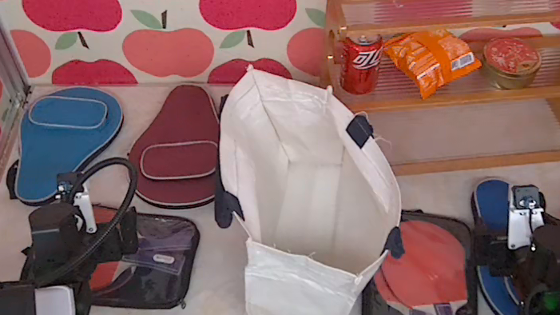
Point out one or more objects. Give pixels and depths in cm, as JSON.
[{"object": "maroon paddle case", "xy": [176, 149], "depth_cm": 106.7}]
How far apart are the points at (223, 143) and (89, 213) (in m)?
0.22
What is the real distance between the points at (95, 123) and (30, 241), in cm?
41.7
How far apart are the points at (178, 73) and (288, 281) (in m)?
0.62
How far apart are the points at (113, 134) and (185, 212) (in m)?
0.22
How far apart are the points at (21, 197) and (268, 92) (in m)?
0.48
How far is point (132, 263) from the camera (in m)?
0.94
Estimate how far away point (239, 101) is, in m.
0.91
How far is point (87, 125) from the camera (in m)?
1.11
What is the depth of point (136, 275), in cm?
95.3
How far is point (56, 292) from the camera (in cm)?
66.3
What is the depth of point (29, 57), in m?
1.21
